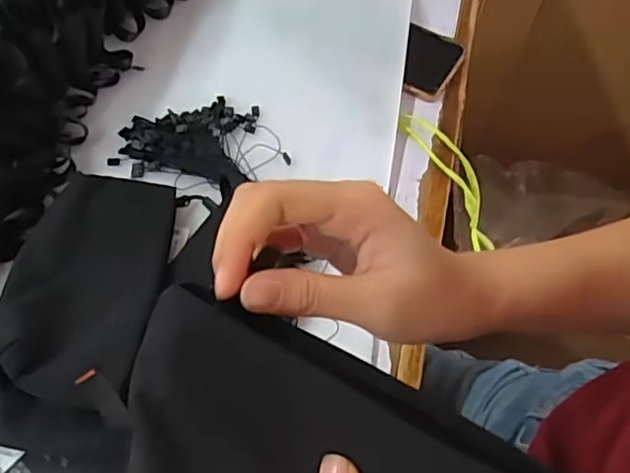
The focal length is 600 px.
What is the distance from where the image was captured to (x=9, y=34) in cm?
47.0

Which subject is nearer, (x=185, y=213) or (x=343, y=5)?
(x=185, y=213)

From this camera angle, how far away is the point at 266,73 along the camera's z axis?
55.7 centimetres

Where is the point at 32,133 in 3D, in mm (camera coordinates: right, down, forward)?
(-234, -86, 495)

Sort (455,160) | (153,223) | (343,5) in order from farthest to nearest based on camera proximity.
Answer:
(343,5) > (455,160) > (153,223)

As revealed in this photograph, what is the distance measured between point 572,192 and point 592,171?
0.181 feet

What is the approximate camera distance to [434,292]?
0.26m

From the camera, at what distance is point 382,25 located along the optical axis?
584 mm

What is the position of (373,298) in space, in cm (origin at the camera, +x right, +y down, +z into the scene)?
(2.4, 2.4, 24.6)

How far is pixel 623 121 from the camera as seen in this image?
1.09m

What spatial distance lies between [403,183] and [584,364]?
199 millimetres

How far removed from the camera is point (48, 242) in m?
0.42

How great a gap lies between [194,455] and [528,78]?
3.275 feet

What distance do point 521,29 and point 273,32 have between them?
565 mm

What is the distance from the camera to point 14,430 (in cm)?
36.9

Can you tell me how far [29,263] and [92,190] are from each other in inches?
3.18

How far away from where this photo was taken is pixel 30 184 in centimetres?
47.9

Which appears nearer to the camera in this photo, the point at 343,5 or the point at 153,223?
the point at 153,223

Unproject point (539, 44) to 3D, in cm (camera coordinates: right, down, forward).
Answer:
(38.0, -32.6, 99.0)

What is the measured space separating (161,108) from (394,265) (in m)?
0.36

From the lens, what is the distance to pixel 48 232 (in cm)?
42.4

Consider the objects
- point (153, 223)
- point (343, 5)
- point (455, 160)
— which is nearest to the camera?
point (153, 223)

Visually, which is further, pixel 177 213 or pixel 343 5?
pixel 343 5
